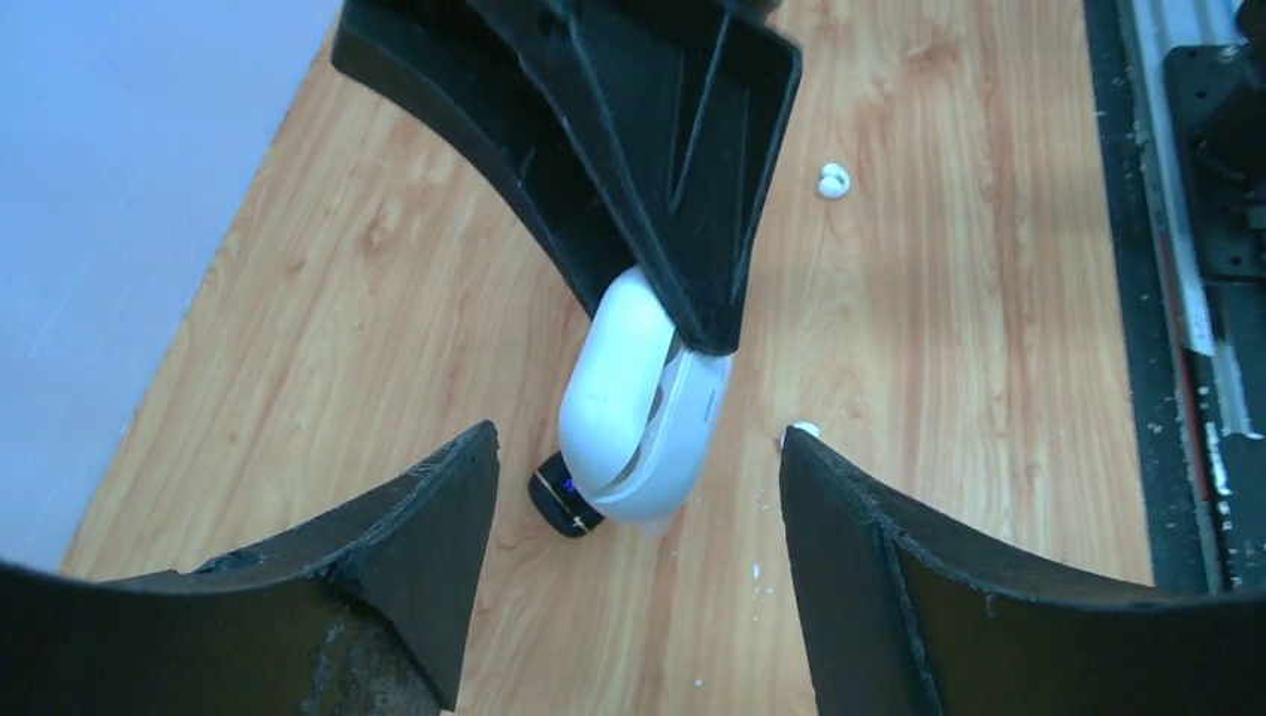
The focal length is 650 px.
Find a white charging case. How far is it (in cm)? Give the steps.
Position in the image: (644, 396)
Endpoints: (601, 512), (674, 324)
Size in the image = sqrt((674 - 601)^2 + (512 - 324)^2) = 202 px
True size: about 4.7 cm
Depth = focal length * true size / size in the image = 650 * 4.7 / 202 = 15.1 cm
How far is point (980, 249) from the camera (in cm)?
44.5
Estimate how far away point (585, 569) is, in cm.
40.0
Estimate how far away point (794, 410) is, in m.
0.419
